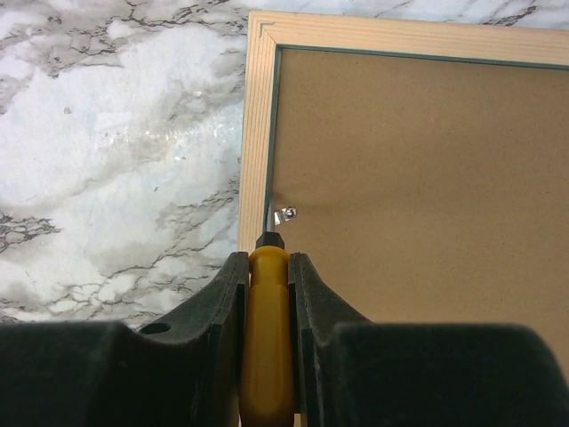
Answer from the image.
1. Let me know how far beyond the spot at pixel [535, 17] the spot at pixel [7, 177] sits along the viewing direction. Give it in inches.
Approximately 2.4 inches.
2. Along the viewing direction, how far away is the spot at pixel [36, 194]? Give it in inches.
Somewhere near 9.2 inches.
3. Estimate how far the spot at pixel [36, 194] lies from the spot at pixel [535, 17] in the physical scene. Give it in inches.
Just about 12.2 inches.
4. What's the camera depth reading for the spot at pixel [299, 19]? Give it in inches.
That's 6.7 inches.
5. Along the viewing direction, how far away is the spot at pixel [407, 207]? Give it in inches.
7.9 inches.
6. Kindly provide the distance between the spot at pixel [7, 177] and the spot at pixel [407, 207]. Give it in inches.
Best guess: 10.3 inches.
7. Guess how far the spot at pixel [500, 160] is from the lens. Give it in inches.
It's about 7.4 inches away.
